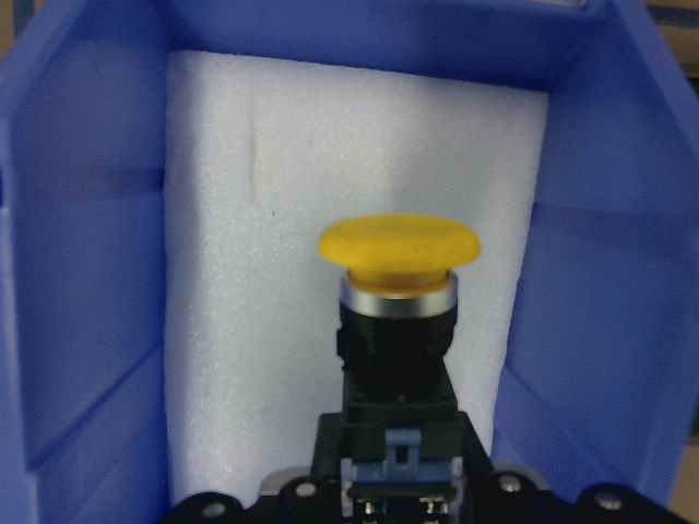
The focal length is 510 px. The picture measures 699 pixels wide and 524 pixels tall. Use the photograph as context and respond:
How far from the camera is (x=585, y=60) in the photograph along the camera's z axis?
0.190 metres

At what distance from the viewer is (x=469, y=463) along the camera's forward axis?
129mm

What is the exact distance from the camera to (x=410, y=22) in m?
0.180

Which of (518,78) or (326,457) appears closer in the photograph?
(326,457)

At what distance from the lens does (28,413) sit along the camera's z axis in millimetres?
151

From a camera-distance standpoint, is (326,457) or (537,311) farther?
(537,311)

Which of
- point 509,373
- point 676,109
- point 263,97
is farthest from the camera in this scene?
point 509,373

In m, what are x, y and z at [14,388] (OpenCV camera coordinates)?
(-0.098, 0.037, 0.145)

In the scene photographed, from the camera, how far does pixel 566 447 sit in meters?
0.193

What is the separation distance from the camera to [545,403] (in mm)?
209

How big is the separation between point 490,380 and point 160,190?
0.179 metres

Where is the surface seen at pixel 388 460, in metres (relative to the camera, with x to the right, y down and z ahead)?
(0.009, 0.051, 0.130)

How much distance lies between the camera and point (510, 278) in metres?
0.237

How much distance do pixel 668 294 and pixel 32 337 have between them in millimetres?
193

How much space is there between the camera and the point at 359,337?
0.143 m

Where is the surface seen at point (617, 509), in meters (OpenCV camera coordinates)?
(0.053, 0.050, 0.101)

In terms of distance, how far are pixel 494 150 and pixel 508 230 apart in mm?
37

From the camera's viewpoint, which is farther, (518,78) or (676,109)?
(518,78)

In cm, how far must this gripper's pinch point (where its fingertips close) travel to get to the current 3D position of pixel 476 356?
10.0

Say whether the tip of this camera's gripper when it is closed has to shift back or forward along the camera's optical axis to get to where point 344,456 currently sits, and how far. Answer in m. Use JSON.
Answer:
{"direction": "back", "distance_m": 0.026}

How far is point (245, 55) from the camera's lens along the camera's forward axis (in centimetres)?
20.9

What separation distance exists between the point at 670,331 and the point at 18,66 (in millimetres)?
206

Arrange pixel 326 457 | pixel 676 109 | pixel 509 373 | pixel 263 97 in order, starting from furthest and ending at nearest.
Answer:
1. pixel 509 373
2. pixel 263 97
3. pixel 676 109
4. pixel 326 457

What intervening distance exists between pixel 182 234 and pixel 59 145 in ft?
0.236

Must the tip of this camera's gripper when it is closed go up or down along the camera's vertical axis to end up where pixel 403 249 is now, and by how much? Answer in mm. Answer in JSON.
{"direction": "up", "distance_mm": 62}

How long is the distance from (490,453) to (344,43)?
202 mm

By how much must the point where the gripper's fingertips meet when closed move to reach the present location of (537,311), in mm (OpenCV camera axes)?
(67, -37, 57)
